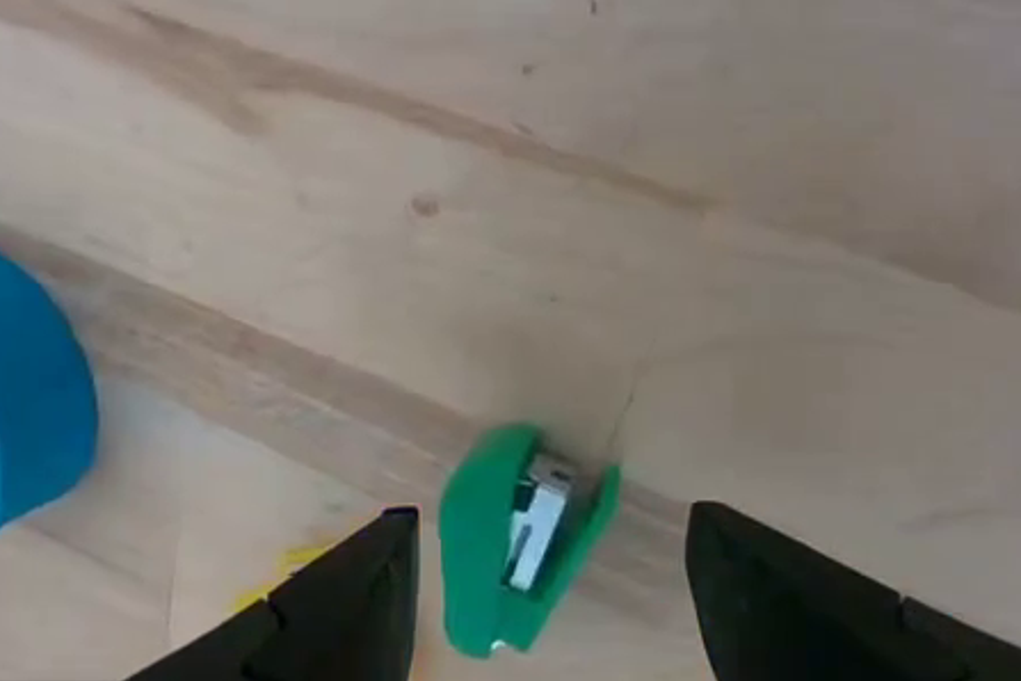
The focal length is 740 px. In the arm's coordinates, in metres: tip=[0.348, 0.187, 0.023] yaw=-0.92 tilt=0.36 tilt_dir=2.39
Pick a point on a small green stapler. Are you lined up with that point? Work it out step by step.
Small green stapler: pixel (524, 540)
Where the gripper would land: (569, 499)
Offset right in the picture ≈ -0.006 m
Offset up in the picture ≈ -0.007 m
Picture right, in the arm's axes = (cos(yaw), sin(yaw)) = (cos(-0.92), sin(-0.92)) = (0.606, -0.796)
Picture up, in the arm's axes = (-sin(yaw), cos(yaw)) = (0.796, 0.606)
Move = offset right * picture right + offset up * picture up = -0.006 * (0.606, -0.796) + (-0.007) * (0.796, 0.606) = (-0.009, 0.001) m
Goal = tip + move = (0.348, 0.187) + (-0.009, 0.001) = (0.339, 0.188) m
Distance to move = sqrt((-0.009)^2 + 0.001^2) = 0.009 m
Lined up (within 0.02 m)? 0.009 < 0.02, so yes
